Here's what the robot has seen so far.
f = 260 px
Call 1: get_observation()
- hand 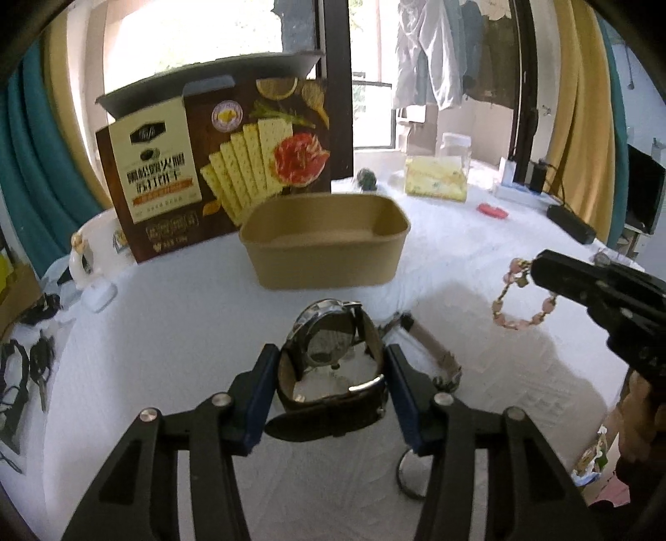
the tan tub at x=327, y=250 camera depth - 8.5 in
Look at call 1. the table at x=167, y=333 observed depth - 8.2 in
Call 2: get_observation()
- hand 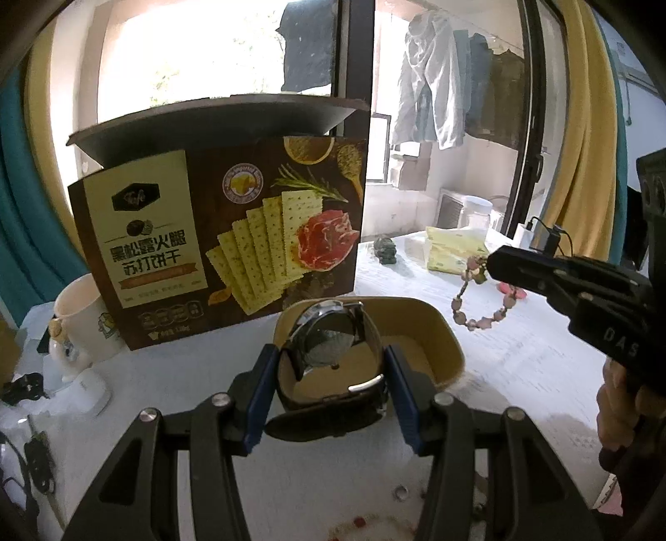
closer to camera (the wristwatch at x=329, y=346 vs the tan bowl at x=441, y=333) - the wristwatch
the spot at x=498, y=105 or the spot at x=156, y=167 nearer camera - the spot at x=156, y=167
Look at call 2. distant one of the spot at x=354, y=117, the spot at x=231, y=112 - the spot at x=354, y=117
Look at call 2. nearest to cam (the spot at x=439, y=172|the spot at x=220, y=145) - the spot at x=220, y=145
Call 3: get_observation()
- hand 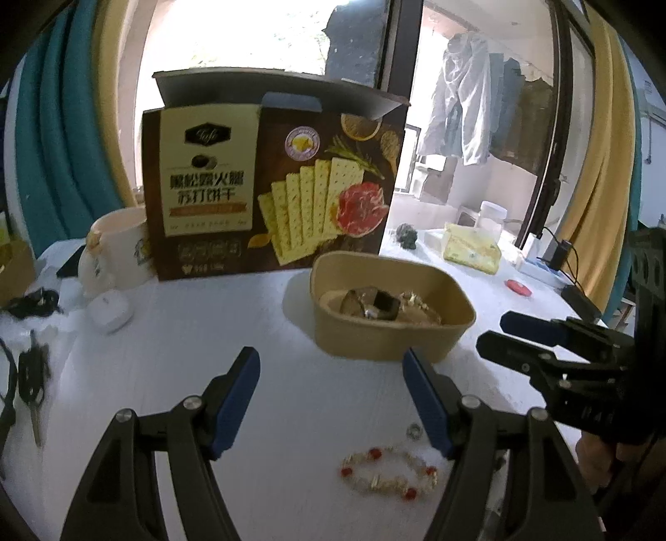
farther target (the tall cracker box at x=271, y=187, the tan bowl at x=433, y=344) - the tall cracker box
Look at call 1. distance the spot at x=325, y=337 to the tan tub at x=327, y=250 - 3.9 in
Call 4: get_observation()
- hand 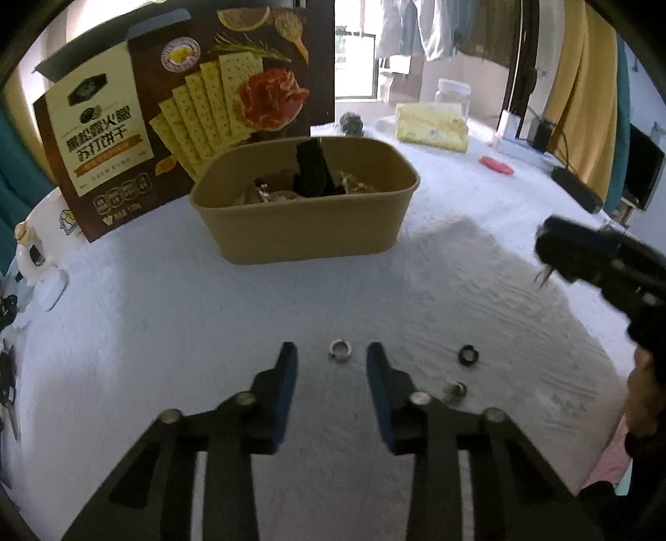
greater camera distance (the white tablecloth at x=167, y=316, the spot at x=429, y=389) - the white tablecloth at x=167, y=316
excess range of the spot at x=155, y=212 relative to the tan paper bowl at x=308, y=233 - 3.1 in
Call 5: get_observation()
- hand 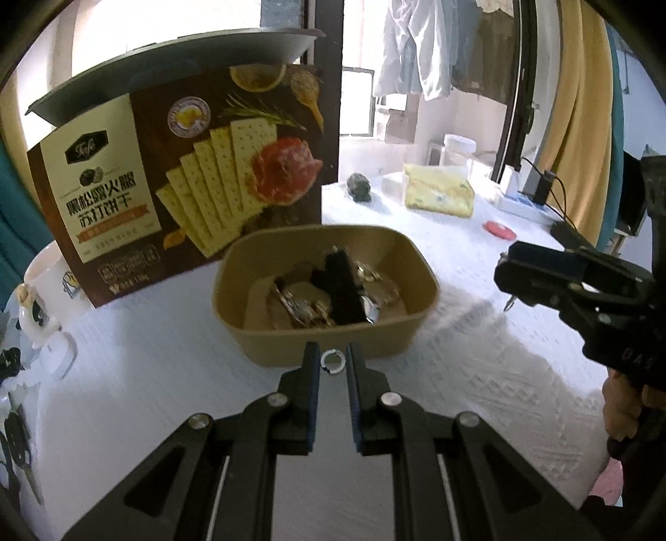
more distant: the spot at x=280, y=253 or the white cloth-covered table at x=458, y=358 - the spot at x=280, y=253
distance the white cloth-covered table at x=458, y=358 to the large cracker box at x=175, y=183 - 12.1 in
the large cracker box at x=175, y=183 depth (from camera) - 8.0 in
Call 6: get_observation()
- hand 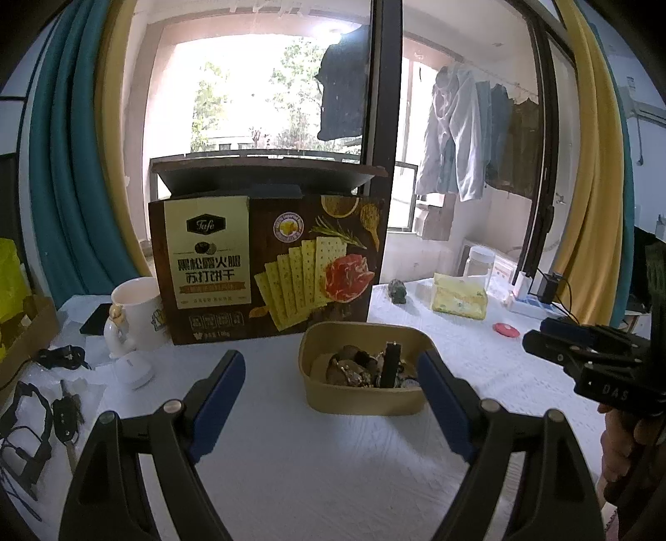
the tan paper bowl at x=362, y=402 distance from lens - 9.7 in
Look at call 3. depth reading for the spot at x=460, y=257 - 17.2 in
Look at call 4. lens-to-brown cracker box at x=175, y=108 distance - 7.2 in
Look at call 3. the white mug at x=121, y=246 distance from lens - 9.0 in
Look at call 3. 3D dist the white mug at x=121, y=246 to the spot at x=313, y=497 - 12.6 in
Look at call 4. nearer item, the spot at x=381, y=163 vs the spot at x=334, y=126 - the spot at x=381, y=163
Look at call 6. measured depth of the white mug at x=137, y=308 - 11.1 in
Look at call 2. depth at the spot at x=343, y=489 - 6.1 in
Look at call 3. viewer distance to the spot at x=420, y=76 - 57.4 in
